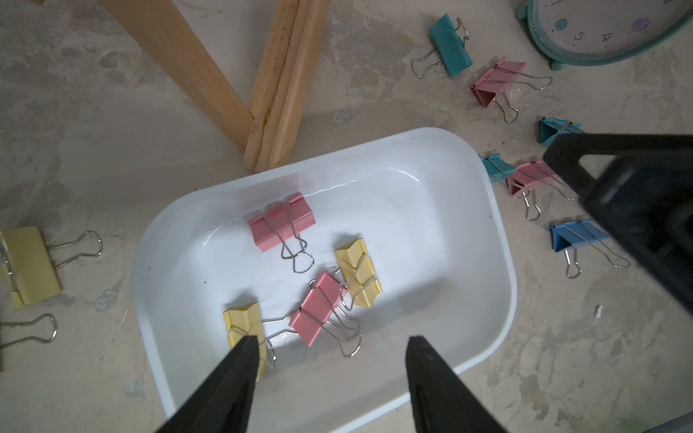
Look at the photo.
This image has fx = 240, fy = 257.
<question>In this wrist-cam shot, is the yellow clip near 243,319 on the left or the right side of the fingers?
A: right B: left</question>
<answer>B</answer>
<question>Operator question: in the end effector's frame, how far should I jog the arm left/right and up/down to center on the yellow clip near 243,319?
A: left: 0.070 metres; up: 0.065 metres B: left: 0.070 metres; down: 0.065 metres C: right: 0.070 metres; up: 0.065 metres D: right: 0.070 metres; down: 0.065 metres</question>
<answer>B</answer>
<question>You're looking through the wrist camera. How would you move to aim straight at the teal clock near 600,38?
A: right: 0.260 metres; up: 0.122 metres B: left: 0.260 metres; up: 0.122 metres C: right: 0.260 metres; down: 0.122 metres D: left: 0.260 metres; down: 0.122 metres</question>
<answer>A</answer>
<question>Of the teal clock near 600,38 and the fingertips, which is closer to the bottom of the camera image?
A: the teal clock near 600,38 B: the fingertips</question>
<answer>B</answer>
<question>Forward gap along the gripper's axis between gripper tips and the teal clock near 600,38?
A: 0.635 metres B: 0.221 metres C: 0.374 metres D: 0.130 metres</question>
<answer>B</answer>
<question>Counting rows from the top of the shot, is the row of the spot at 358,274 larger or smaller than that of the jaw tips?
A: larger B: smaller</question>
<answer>B</answer>
